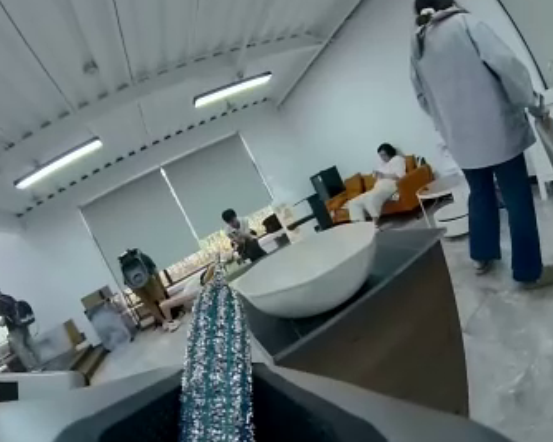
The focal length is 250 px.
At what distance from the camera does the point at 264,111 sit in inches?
188.78

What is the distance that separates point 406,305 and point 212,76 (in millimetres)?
3483

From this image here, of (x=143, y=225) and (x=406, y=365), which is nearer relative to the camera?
(x=406, y=365)

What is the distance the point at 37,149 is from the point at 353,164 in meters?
4.30

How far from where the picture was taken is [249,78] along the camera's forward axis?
3.02 meters

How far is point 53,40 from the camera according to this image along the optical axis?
1.19 m

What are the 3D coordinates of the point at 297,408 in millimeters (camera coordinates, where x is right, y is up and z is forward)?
(8, -55, 64)

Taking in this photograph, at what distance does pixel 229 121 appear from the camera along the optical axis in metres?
4.53

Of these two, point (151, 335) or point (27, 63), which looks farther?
point (151, 335)

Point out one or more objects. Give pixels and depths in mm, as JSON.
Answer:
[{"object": "glittering silver scrubber", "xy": [214, 396], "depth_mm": 64}]

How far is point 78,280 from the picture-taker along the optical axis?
10.891ft

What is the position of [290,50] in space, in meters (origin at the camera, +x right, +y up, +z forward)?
(0.256, 2.282, 3.079)

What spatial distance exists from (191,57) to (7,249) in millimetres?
4308

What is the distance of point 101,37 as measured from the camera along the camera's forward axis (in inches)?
58.46

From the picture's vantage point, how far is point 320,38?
3239mm

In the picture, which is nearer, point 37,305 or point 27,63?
point 27,63

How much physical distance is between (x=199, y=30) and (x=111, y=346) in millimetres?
4341

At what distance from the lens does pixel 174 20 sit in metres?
1.81
